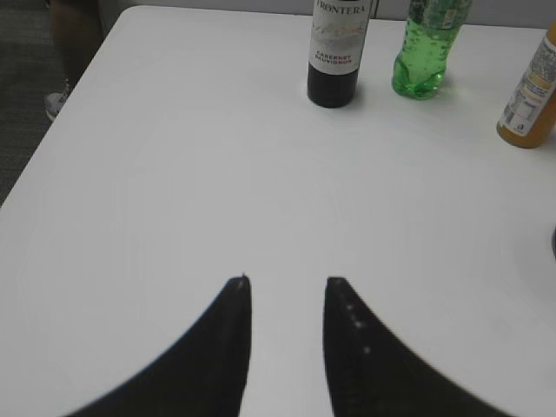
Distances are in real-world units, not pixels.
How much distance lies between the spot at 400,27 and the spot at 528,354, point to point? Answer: 19.6 in
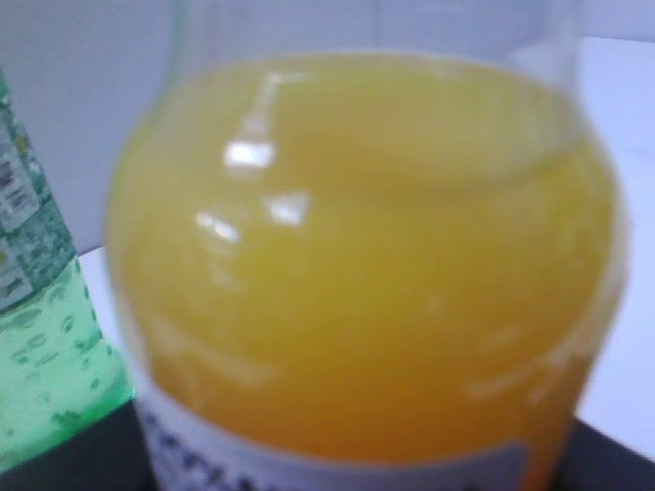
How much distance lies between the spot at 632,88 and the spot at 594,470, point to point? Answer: 22.5 in
